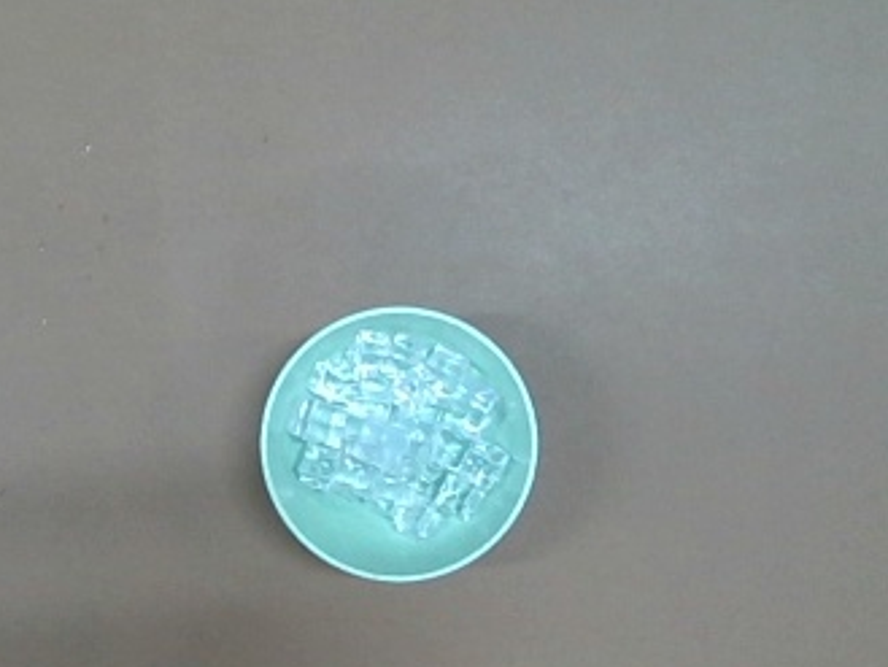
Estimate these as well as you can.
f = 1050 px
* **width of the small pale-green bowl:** 5 inches
